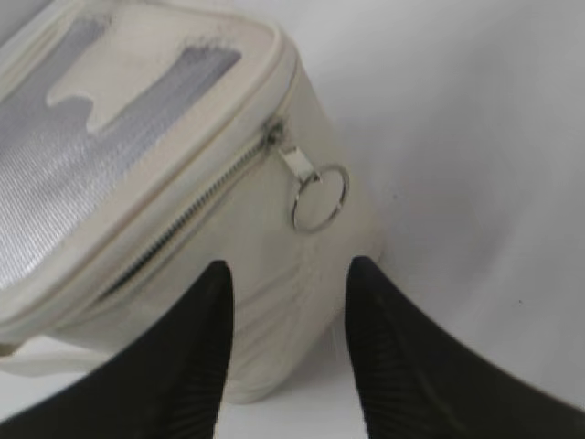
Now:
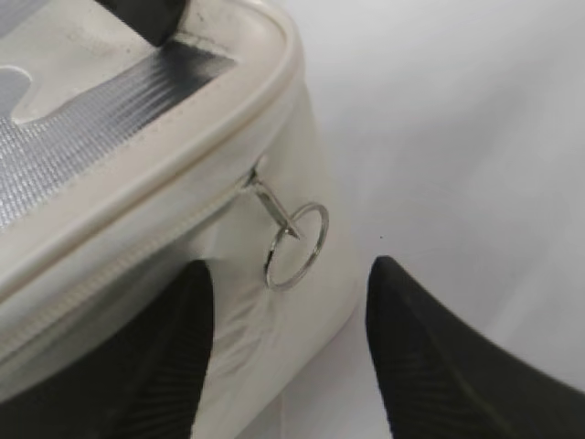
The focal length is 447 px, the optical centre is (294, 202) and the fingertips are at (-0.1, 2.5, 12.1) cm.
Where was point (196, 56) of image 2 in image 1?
[210, 57]
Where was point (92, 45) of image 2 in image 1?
[134, 61]
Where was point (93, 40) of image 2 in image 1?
[135, 57]
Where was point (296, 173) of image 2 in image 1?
[311, 139]
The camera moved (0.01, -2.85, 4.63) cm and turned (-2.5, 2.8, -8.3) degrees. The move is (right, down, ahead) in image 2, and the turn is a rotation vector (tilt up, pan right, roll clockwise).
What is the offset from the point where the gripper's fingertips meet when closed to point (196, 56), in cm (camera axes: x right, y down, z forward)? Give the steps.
Same point in image 1: (210, 57)
Lens distortion: small
With the camera's turn undone = (210, 57) rotated by (2.5, -2.8, 8.3) degrees = (210, 21)
Disparity in y = 21 - 56 = -35 px
Pixels from centre = 21 - 202 = -181 px
Depth = (focal length × move down - pixels from centre × move ahead) / disparity = (447 × (-2.85) - (-181) × 4.63) / (-35) = (-1273.95 - (-838.03)) / (-35) = -435.92 / (-35) = 12.5 cm
Right of the camera = (x - centre x) × depth / focal length = (196 - 294) × 12.5 / 447 = -2.7 cm
Down from the camera = (y - centre y) × depth / focal length = (56 - 202) × 12.5 / 447 = -4.1 cm
Offset = (right, down, depth) - fingertips = (-2.7, -4.1, 12.5) - (-0.1, 2.5, 12.1) = (-2.6, -6.6, 0.4) cm
Between the fingers? no
